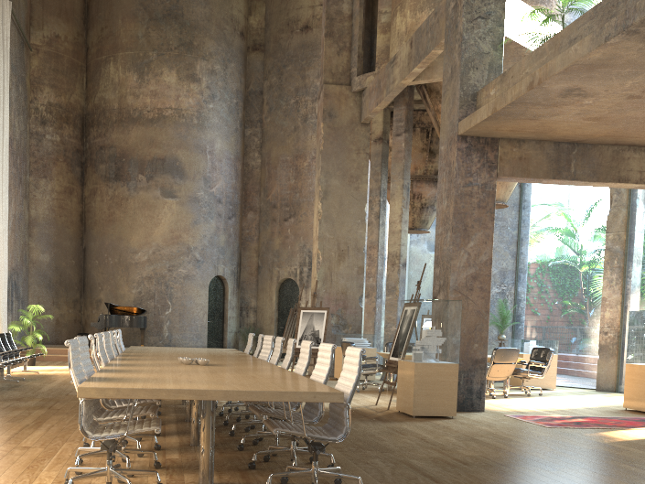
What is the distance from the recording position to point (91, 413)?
5.27m

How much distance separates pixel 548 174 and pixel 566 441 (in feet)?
14.9

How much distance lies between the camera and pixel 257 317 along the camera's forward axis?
26253 millimetres

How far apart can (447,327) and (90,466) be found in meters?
53.5

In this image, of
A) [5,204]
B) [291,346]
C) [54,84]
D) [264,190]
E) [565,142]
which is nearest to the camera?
[291,346]

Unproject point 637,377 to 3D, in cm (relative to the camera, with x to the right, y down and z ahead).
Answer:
(478, 207, 1242)

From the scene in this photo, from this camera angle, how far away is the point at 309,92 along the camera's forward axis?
2569 cm

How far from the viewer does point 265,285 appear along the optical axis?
85.1ft

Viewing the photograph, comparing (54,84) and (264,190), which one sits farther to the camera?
(264,190)

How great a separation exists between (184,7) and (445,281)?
1613cm

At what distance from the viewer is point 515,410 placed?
11910 mm

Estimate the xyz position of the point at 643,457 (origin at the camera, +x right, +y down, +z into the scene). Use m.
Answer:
(3.09, 2.06, 7.73)

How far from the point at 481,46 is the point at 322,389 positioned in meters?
8.08

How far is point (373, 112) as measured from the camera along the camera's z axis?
1786 centimetres

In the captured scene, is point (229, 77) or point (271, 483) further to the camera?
point (229, 77)

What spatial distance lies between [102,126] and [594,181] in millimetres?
16694

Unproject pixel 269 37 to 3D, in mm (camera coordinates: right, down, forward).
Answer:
(-1727, -6362, 26956)

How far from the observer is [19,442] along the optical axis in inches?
277

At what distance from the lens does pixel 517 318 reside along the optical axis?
30776 mm

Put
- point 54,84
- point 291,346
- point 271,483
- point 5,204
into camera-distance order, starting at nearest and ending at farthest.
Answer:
point 271,483, point 291,346, point 5,204, point 54,84

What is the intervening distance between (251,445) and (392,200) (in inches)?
437

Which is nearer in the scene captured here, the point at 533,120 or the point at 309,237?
the point at 533,120

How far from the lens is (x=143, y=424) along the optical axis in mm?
5196
